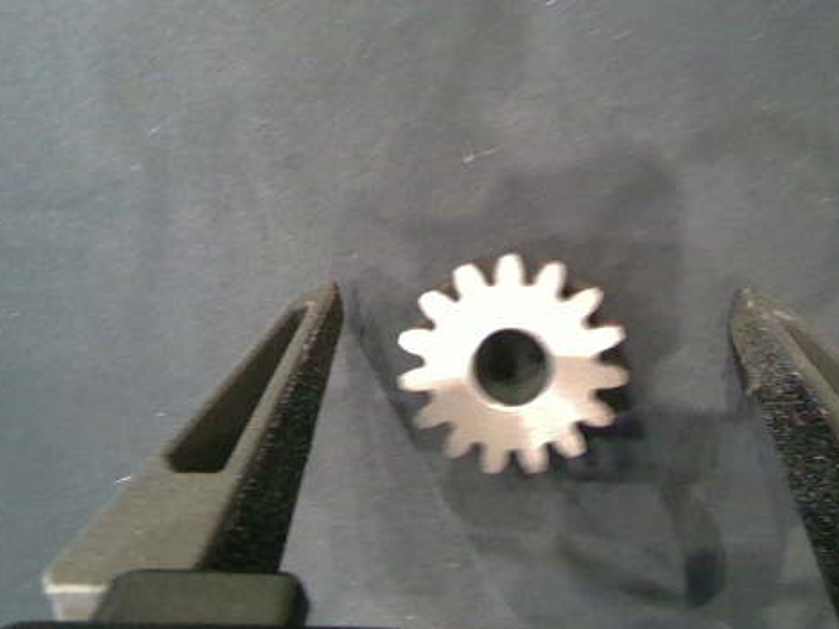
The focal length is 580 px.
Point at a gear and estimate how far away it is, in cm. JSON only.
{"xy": [515, 373], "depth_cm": 12.9}
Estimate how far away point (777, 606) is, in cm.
14.0
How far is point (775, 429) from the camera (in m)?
0.104
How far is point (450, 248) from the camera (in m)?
0.131
